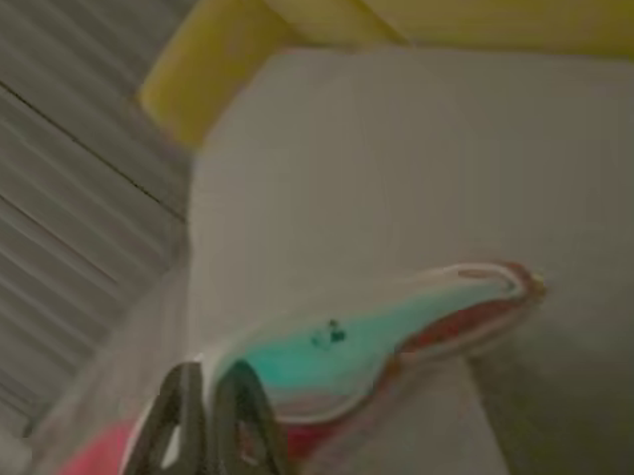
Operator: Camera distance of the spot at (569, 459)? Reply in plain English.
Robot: That's 0.35 m.
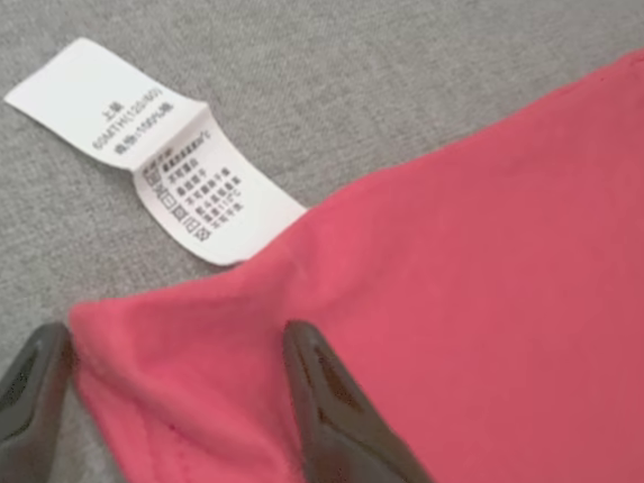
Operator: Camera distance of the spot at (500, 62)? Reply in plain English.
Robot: That's 0.19 m.
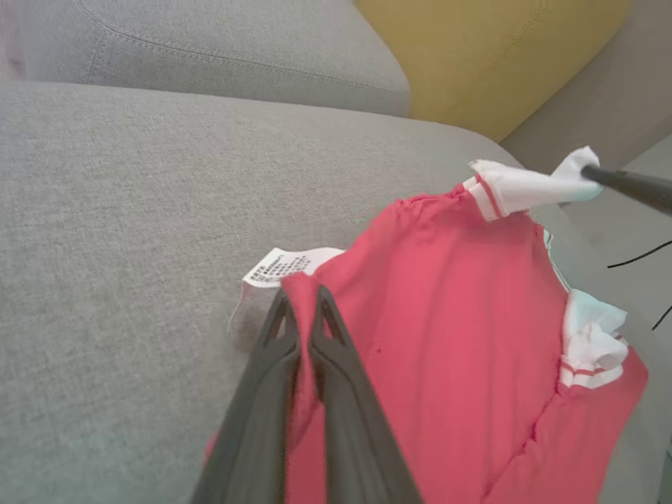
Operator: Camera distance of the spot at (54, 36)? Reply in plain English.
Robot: That's 0.31 m.
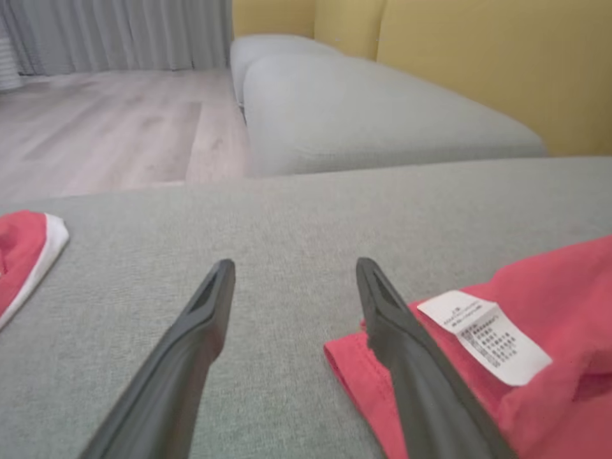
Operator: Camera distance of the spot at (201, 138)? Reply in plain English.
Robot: That's 1.51 m.
